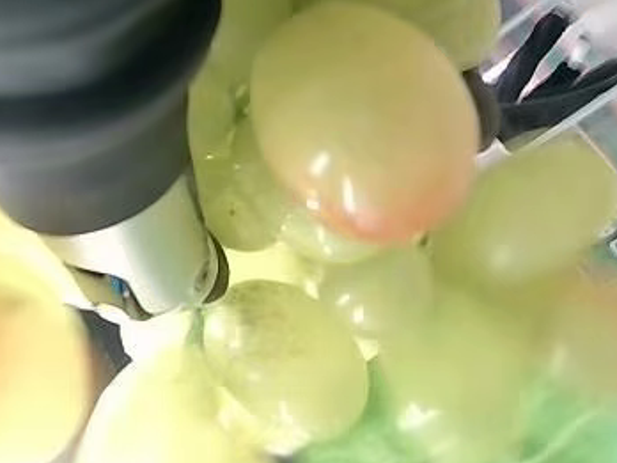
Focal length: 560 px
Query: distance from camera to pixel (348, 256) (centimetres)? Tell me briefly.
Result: It's 9.2 cm away.
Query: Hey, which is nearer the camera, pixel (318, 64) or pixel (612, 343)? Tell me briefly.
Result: Should be pixel (318, 64).
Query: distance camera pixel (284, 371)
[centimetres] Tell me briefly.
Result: It's 9.7 cm away.
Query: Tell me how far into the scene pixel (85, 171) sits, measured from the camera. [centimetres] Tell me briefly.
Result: The camera is 6.3 cm from pixel (85, 171).
